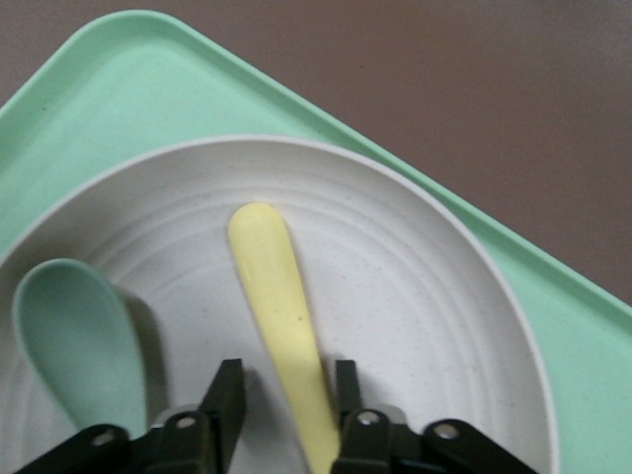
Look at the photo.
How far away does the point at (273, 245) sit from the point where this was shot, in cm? 15.6 centimetres.
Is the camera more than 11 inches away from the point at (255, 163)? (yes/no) No.
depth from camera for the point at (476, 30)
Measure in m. 0.208 metres.
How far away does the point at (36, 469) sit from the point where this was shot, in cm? 10.3 centimetres.
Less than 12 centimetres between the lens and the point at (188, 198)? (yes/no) No.
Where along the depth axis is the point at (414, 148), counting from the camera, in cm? 19.2 centimetres.
